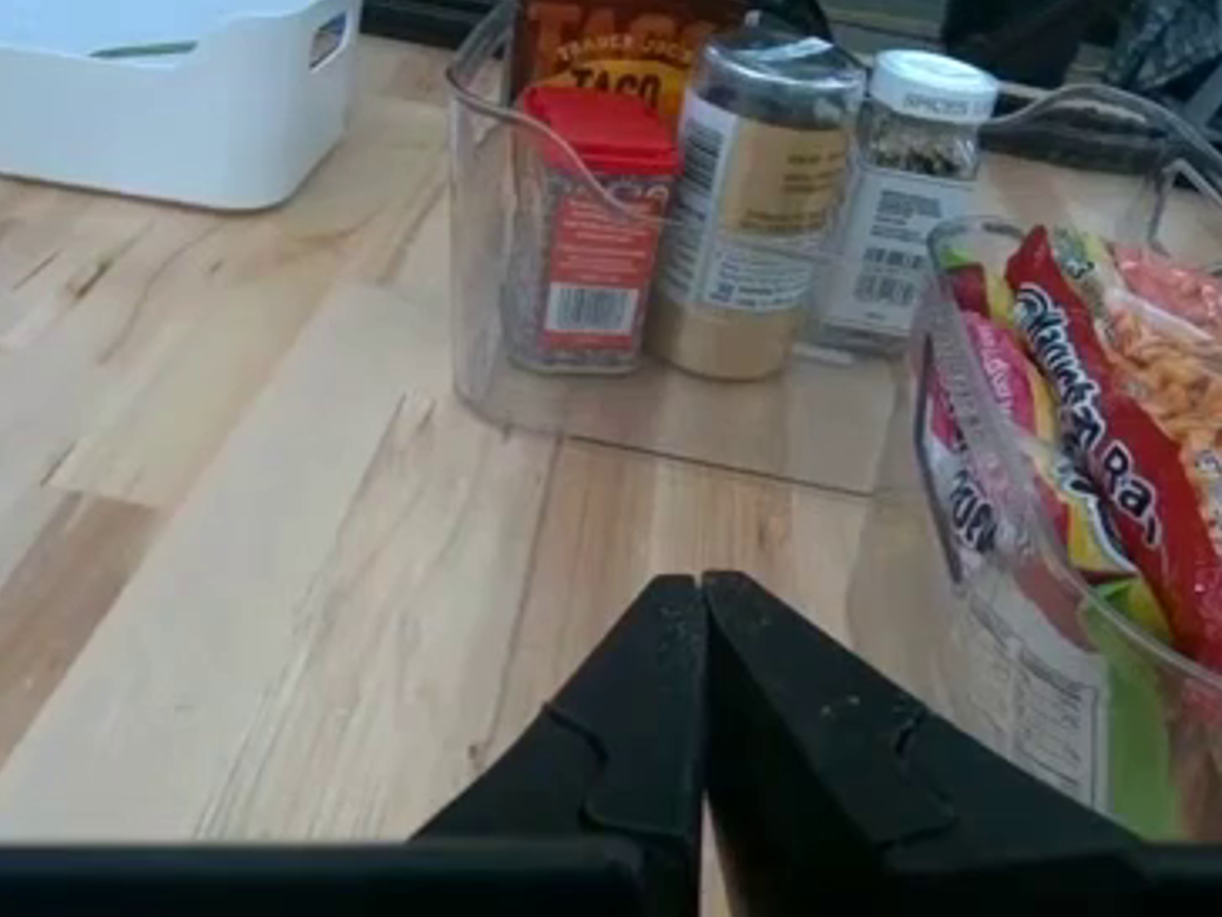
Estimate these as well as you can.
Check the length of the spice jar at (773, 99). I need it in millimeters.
approx. 117 millimeters
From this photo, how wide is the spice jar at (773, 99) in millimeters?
approx. 55 millimeters
